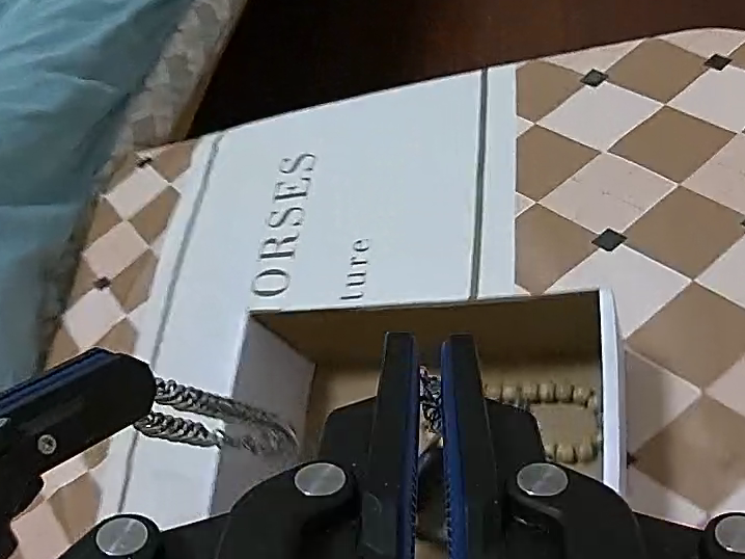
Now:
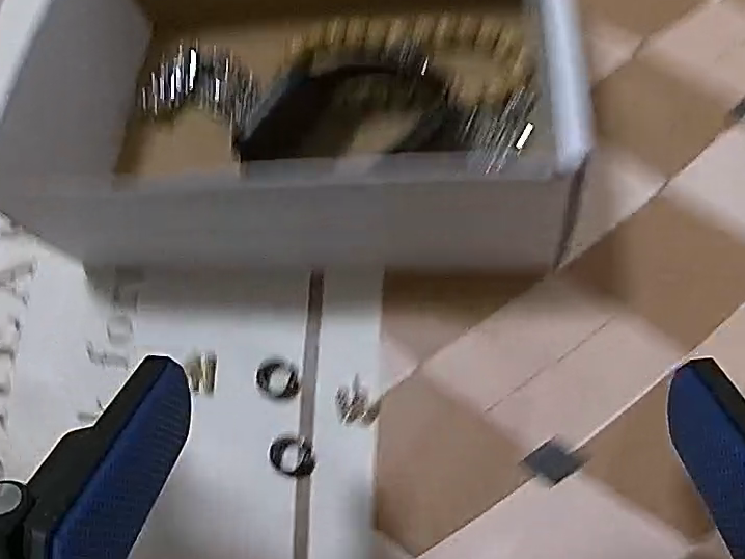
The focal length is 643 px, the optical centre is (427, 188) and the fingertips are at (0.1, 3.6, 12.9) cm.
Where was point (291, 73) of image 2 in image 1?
[427, 457]
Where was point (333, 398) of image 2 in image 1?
out of view
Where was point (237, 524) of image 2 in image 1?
out of view
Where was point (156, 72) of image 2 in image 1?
[321, 409]
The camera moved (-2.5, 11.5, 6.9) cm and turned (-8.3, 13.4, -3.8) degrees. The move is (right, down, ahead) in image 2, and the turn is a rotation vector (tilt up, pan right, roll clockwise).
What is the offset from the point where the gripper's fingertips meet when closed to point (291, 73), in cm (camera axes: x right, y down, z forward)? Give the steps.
Same point in image 1: (427, 457)
Lens distortion: too large to triangulate
Depth: about 20.7 cm
Right of the camera: about -4.5 cm
Down from the camera: about -3.8 cm
Offset = (right, down, depth) - fingertips = (-4.5, -3.8, 20.7) - (0.1, 3.6, 12.9) = (-4.6, -7.4, 7.8) cm
If I closed now, would that point be between the fingertips? no
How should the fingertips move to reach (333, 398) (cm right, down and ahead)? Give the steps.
Same point in image 1: out of view, so can't triangulate
Depth: about 19.3 cm
Right of the camera: about -3.0 cm
Down from the camera: about 6.6 cm
Offset = (right, down, depth) - fingertips = (-3.0, 6.6, 19.3) - (0.1, 3.6, 12.9) = (-3.1, 3.0, 6.4) cm
If I closed now, would that point be between the fingertips? no
